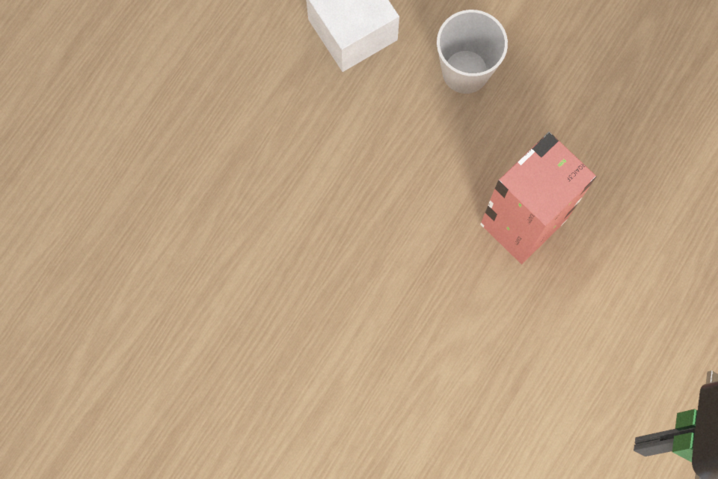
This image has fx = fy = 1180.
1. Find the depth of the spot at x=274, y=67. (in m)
1.37
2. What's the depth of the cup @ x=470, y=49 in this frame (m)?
1.37
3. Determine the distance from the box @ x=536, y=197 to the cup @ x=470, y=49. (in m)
0.28
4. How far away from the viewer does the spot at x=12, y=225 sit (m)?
1.33
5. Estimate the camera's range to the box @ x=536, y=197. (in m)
1.15
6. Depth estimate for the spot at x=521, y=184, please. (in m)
1.15
